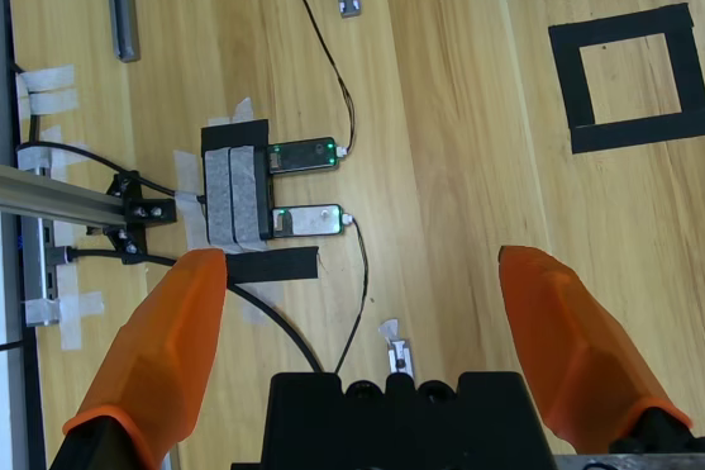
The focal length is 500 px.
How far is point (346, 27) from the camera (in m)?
0.399
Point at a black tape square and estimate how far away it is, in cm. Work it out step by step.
Position in the image: (671, 22)
Opposite edges: (562, 92), (701, 68)
Size in pixels = sqrt((701 - 562)**2 + (92 - 68)**2) = 141 px
Actual size ~ 10.2 cm
Distance = focal length * actual size / size in pixels = 500 * 10.2 / 141 = 36.2 cm
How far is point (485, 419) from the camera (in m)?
0.075
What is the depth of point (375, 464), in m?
0.068
